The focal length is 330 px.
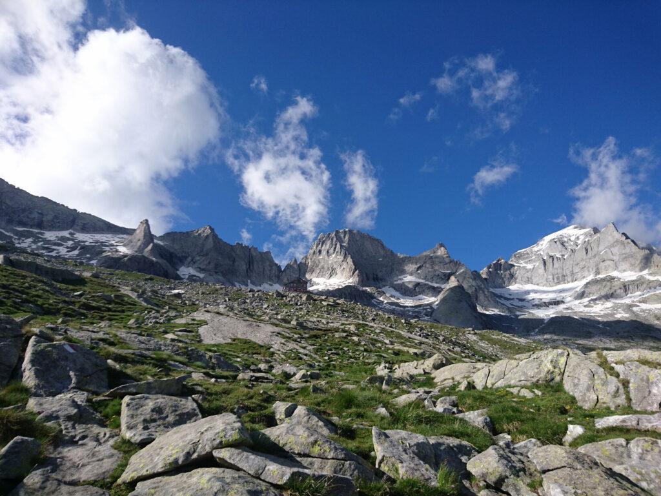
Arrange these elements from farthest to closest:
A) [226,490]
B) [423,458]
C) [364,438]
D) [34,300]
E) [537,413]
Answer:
[34,300] > [537,413] > [364,438] > [423,458] > [226,490]

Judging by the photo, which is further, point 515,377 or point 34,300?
point 34,300

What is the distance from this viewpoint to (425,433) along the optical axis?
1223 cm

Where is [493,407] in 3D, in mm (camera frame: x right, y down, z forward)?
(7995, 7805, 16281)

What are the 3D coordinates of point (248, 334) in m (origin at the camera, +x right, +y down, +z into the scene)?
(-13.55, 14.30, 55.09)

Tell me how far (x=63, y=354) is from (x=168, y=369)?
8.24 metres

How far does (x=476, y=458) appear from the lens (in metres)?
9.84

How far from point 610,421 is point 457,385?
12566 millimetres

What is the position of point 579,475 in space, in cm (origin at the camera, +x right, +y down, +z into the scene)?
(625, 569, 832)

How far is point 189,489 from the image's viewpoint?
6.17 m

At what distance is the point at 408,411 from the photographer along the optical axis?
14789 mm

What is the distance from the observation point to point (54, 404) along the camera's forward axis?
10.7 metres

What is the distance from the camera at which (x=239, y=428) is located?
8.15 metres

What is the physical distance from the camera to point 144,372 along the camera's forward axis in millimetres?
17391

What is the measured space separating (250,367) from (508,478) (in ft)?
81.4

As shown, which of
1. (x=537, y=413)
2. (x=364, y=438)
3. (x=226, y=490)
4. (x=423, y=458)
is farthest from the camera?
(x=537, y=413)

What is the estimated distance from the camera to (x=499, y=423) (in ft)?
47.2

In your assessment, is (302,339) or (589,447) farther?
(302,339)

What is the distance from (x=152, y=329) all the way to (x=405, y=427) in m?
40.3

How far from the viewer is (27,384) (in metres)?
11.6

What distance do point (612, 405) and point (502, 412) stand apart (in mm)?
5665

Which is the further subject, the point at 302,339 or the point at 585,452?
the point at 302,339

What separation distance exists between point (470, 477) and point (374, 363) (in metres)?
35.4
